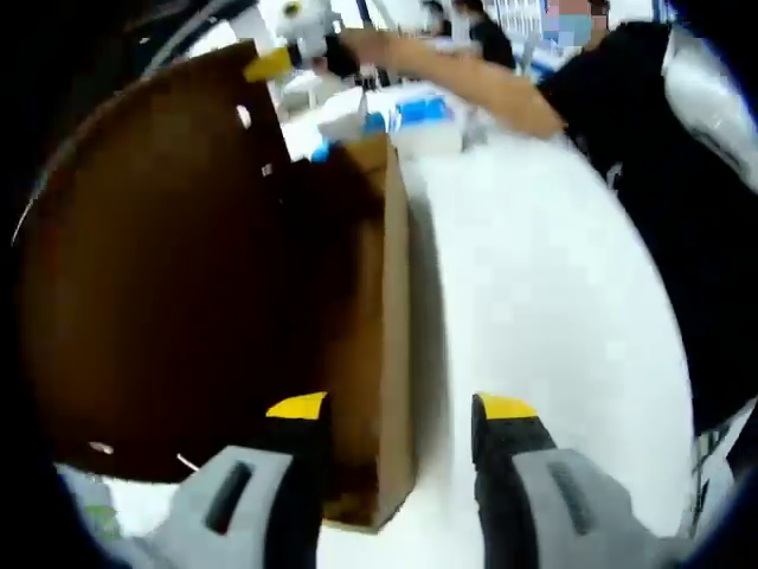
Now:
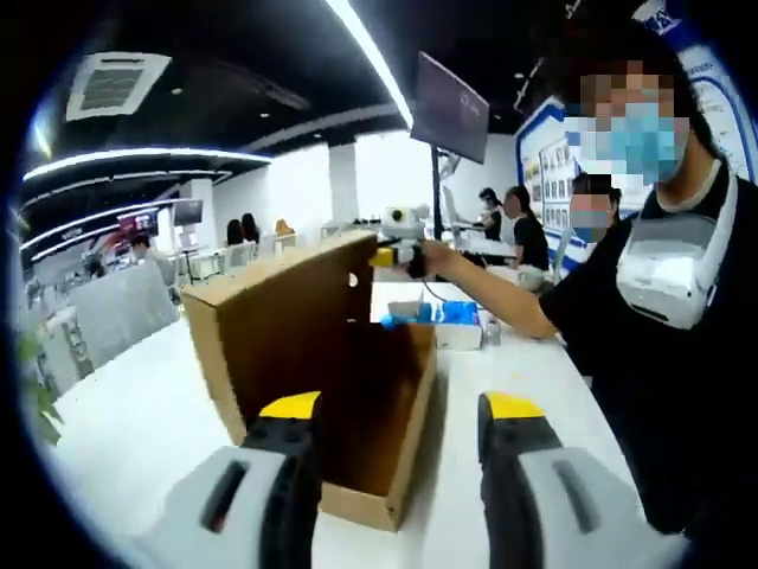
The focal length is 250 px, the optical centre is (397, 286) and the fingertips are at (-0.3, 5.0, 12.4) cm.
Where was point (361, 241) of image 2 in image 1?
[225, 53]
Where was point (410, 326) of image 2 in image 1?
[351, 150]
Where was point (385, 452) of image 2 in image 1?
[362, 353]
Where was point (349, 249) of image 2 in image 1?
[211, 70]
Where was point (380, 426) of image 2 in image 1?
[347, 305]
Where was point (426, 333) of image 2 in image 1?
[378, 151]
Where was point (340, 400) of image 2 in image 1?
[281, 291]
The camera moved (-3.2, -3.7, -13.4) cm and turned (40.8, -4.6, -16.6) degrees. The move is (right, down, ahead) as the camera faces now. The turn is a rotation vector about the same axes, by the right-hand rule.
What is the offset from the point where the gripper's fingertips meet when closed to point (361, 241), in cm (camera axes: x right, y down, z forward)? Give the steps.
Same point in image 1: (225, 53)
Lens distortion: too large to triangulate
Estimated depth ≈ 33.1 cm
Right of the camera = (x - centre x) · depth / focal length = (361 - 397) · 33.1 / 250 = -4.8 cm
Down from the camera = (y - centre y) · depth / focal length = (241 - 286) · 33.1 / 250 = -6.0 cm
Offset = (right, down, depth) - fingertips = (-4.8, -6.0, 33.1) - (-0.3, 5.0, 12.4) = (-4.5, -11.0, 20.7) cm
Between the fingers? no
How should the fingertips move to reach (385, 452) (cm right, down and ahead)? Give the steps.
Same point in image 1: (362, 353)
Lens distortion: too large to triangulate
Estimated depth ≈ 25.4 cm
Right of the camera ≈ -1.4 cm
Down from the camera ≈ 20.1 cm
Offset = (right, down, depth) - fingertips = (-1.4, 20.1, 25.4) - (-0.3, 5.0, 12.4) = (-1.1, 15.1, 13.0) cm
Between the fingers? no
